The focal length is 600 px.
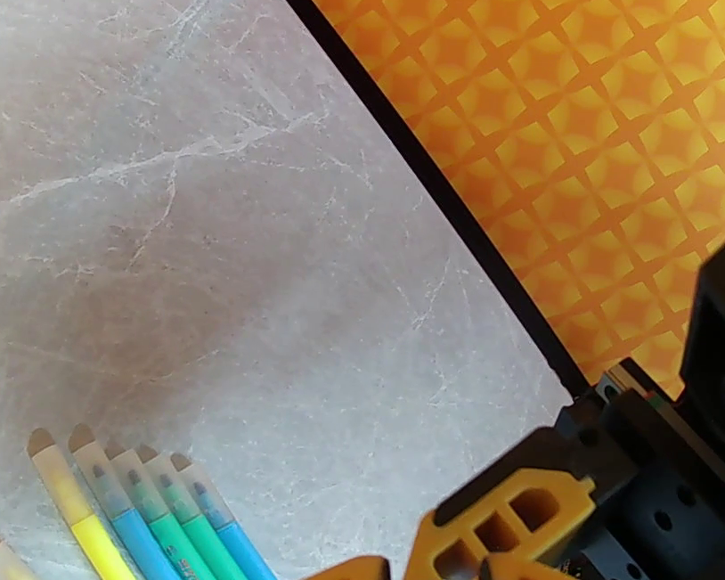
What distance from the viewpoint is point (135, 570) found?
0.241m

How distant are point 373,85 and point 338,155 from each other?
19.5 centimetres

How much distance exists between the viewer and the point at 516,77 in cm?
62.8

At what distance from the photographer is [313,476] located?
351 millimetres

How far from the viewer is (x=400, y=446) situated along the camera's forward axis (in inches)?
16.42

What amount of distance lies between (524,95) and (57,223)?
516mm

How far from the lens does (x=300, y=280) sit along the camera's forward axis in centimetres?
42.7

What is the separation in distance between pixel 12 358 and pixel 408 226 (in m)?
0.400

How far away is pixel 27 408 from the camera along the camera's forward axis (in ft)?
0.798

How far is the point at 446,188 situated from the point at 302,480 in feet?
1.457

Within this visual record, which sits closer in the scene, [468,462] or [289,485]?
[289,485]

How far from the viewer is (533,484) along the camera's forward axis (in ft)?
0.463

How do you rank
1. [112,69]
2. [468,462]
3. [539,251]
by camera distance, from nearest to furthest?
[112,69], [468,462], [539,251]

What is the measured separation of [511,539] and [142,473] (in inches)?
7.52

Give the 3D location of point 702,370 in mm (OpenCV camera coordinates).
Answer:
(60, 15, 93)

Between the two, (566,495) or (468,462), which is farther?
(468,462)

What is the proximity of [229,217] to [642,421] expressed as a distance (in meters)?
0.318

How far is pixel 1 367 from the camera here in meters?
0.241

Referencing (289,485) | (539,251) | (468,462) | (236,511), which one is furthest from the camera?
(539,251)

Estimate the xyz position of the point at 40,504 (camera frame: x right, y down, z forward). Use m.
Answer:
(-0.147, 0.096, 0.226)

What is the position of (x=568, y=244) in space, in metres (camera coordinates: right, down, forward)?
(0.242, -0.053, 0.678)

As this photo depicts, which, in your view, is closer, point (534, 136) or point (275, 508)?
point (275, 508)

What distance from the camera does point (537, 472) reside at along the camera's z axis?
0.143 m
